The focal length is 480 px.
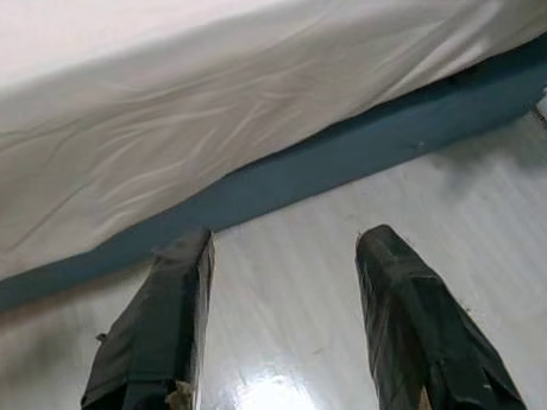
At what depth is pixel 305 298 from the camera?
2.508ft

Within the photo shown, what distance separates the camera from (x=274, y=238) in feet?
2.653

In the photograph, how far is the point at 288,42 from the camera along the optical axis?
0.490 metres

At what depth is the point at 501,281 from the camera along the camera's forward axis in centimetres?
80.6

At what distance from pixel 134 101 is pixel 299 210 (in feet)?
1.406

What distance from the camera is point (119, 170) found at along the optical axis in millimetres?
522

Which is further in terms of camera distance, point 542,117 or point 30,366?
point 542,117

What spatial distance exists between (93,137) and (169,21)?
13.6 cm

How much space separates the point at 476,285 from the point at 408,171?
0.222 m

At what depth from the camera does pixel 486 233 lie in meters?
0.842

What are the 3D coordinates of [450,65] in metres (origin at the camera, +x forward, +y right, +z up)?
(0.648, 0.231, 0.183)

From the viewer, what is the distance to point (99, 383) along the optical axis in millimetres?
66

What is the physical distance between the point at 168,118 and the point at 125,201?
13.0 cm

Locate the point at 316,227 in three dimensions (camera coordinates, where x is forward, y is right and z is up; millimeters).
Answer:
(823, 71, -38)

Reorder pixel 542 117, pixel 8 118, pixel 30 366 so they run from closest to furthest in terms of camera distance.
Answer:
pixel 8 118
pixel 30 366
pixel 542 117

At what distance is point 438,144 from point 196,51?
0.580 meters

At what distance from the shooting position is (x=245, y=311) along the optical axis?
0.748 m

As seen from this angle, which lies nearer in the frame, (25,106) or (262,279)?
(25,106)

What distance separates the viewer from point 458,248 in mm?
825

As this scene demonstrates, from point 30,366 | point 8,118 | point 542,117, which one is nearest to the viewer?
point 8,118

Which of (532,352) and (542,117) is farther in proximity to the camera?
(542,117)

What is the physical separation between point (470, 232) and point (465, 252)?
0.039 meters

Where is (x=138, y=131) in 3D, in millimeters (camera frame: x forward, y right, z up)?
(490, -140, 76)
